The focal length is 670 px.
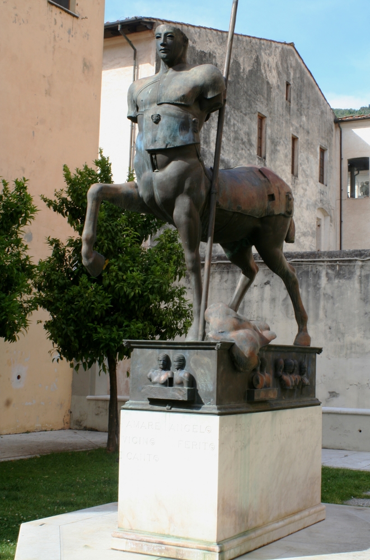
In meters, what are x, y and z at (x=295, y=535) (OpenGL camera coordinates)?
(0.79, -1.82, -4.77)

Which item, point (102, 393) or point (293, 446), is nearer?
point (293, 446)

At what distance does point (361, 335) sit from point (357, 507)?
5.58 meters

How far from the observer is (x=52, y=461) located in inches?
374

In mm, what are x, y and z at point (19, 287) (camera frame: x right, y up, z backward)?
(-2037, -86, -8211)

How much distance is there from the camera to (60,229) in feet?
43.8

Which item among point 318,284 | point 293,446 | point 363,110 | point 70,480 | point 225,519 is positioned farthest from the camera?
point 363,110

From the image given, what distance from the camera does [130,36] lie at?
17078 mm

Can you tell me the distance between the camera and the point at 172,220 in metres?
4.79

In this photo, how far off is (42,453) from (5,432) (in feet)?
7.22

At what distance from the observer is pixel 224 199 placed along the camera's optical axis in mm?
4887

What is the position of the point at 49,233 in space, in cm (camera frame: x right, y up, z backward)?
(-265, 91, -1305)

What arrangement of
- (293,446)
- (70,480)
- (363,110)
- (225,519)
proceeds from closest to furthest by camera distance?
(225,519) → (293,446) → (70,480) → (363,110)

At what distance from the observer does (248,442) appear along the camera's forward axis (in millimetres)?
4379

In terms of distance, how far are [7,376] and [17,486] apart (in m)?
4.81

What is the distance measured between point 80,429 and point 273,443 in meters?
9.16

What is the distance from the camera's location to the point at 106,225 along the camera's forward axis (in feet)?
31.1

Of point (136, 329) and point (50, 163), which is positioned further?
point (50, 163)

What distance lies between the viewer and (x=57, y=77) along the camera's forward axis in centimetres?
1338

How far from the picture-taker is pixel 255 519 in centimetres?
442

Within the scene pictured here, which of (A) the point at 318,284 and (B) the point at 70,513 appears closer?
(B) the point at 70,513

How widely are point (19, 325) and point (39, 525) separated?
3.84 meters

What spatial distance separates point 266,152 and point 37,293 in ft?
41.7
